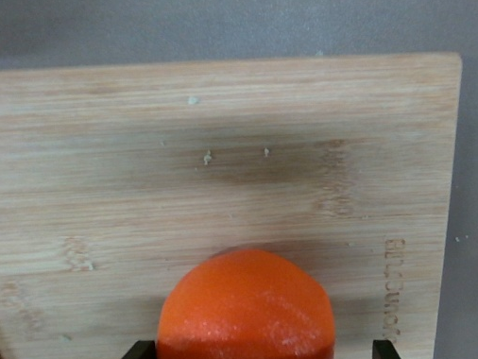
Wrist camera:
Query: Where is the orange seen at [246, 337] vertically relative to where my hand is pointing, in the wrist camera image, in cm? Roughly is fine.
Result: 2 cm up
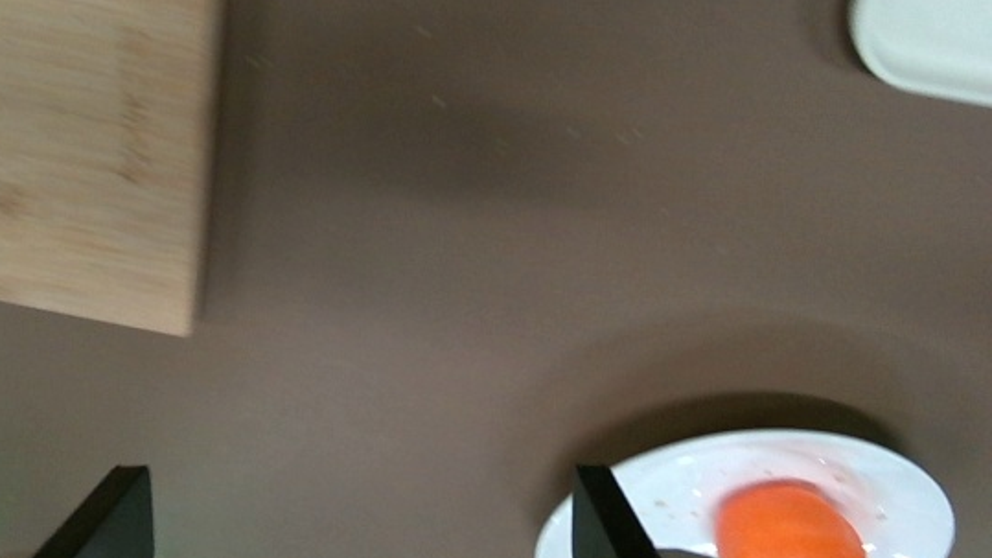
Query: Where is the plate seen at [900, 483] vertically relative to where my hand is pointing, in the wrist camera image?
A) 10 cm up B) 10 cm down
Result: B
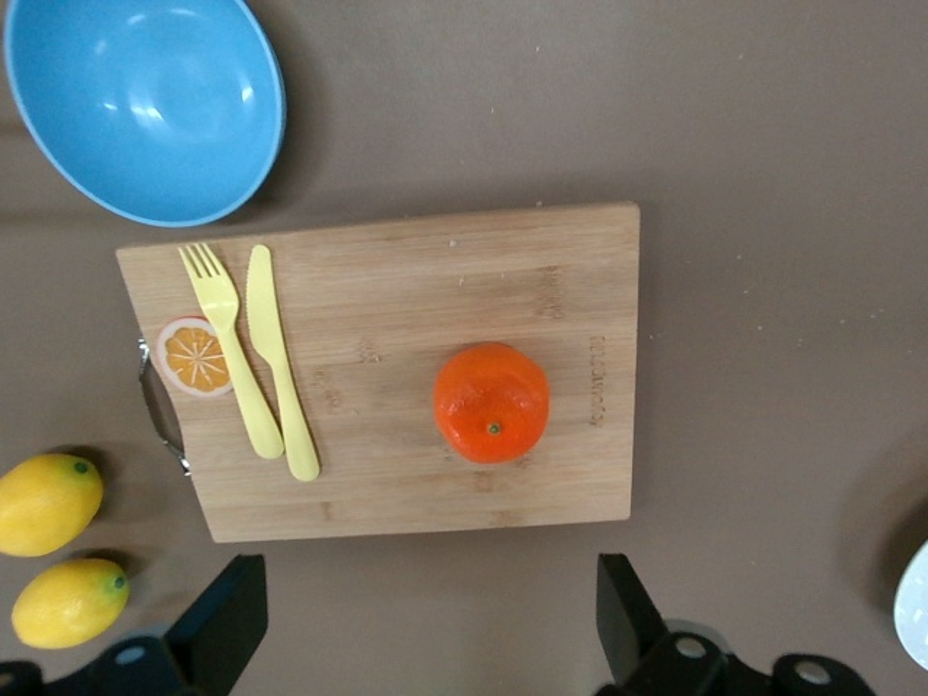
Query: Where is the cutting board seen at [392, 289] vertically relative to where my hand is pointing, in the wrist camera image?
A) 9 cm down B) 9 cm up
Result: B
